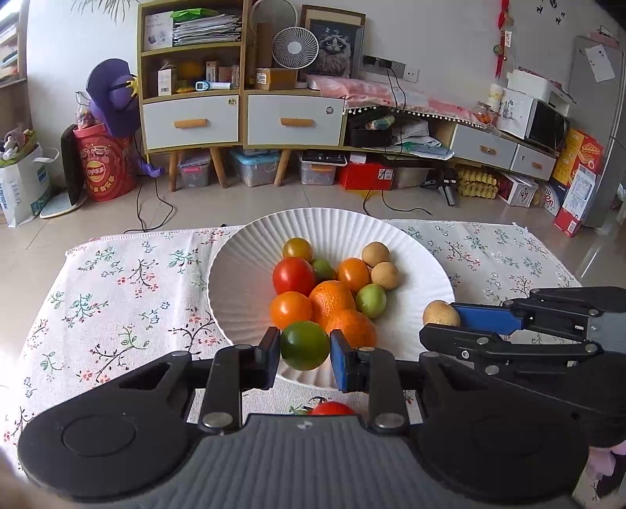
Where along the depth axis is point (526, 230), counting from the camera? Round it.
42 cm

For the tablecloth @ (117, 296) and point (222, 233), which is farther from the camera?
point (222, 233)

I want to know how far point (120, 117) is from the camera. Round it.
83 cm

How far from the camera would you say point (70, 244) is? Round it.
79 cm

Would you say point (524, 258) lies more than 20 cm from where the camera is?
yes

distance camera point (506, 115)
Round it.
115 cm

